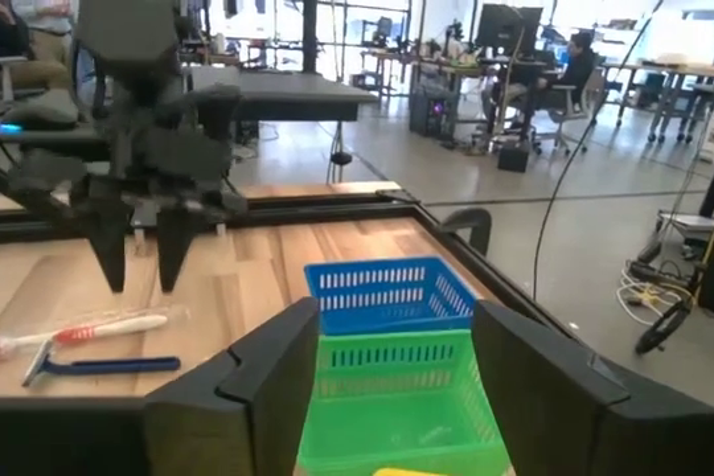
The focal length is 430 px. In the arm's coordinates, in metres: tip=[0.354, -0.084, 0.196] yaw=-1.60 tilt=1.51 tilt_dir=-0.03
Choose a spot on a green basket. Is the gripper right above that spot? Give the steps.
Green basket: pixel (401, 417)
Spot straight below the gripper: below the image
Error right in the image ≈ 0.034 m
Error up in the image ≈ 0.161 m
Image right, in the arm's axes = (cos(yaw), sin(yaw)) = (cos(-1.60), sin(-1.60)) = (-0.029, -1.000)
Image up, in the arm's axes = (-sin(yaw), cos(yaw)) = (1.000, -0.029)
Move = error right * image right + error up * image up = 0.034 * (-0.029, -1.000) + 0.161 * (1.000, -0.029) = (0.160, -0.039) m
New position = tip + move = (0.354, -0.084) + (0.160, -0.039) = (0.514, -0.123) m
Distance to move = sqrt(0.160^2 + (-0.039)^2) = 0.165 m
Lined up (within 0.02 m)? 0.165 >= 0.02, so no
